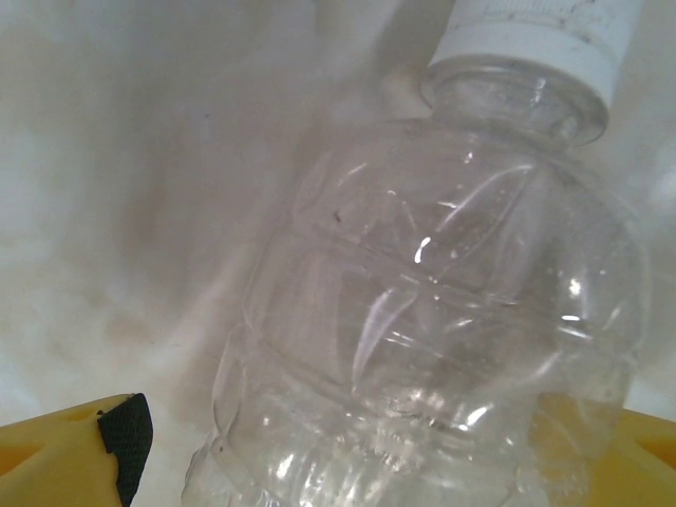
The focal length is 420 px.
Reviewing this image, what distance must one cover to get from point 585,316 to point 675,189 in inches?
1.39

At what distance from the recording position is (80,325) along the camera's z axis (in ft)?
0.407

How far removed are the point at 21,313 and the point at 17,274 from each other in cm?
1.2

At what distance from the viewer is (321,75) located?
99 mm

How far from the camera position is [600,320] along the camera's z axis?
9.6 centimetres

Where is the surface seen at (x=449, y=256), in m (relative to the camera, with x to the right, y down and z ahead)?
(0.025, 0.000, 0.095)

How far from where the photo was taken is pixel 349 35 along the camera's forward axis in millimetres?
96

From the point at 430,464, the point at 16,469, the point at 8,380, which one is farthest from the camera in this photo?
the point at 8,380

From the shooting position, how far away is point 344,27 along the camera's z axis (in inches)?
3.77

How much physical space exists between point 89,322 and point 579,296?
0.437 feet

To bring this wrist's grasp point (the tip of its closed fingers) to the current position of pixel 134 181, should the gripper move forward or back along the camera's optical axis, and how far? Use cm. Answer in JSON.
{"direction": "forward", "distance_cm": 1.8}

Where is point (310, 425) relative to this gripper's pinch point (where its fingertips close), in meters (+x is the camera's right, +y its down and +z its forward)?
(-0.007, 0.004, 0.004)

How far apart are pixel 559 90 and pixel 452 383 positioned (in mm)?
65

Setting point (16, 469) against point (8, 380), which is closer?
point (16, 469)

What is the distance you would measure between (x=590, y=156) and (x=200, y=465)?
137 millimetres

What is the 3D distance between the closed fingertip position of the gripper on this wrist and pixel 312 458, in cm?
1.4

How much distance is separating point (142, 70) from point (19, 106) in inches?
1.48

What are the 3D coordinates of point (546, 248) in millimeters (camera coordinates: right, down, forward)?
(47, -2, 93)

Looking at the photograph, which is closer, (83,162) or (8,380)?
(83,162)

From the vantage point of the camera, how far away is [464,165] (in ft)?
0.312

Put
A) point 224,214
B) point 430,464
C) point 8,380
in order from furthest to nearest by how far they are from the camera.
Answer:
point 8,380 → point 224,214 → point 430,464

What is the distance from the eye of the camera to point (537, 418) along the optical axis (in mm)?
86

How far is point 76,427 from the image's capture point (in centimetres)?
7.4

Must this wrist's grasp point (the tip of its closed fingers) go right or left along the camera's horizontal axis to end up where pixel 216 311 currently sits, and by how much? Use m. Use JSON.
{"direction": "left", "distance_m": 0.035}

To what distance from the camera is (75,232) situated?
0.385ft

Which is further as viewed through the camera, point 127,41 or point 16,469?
point 127,41

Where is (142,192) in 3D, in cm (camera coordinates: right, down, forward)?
(-5.3, -1.8, 11.2)
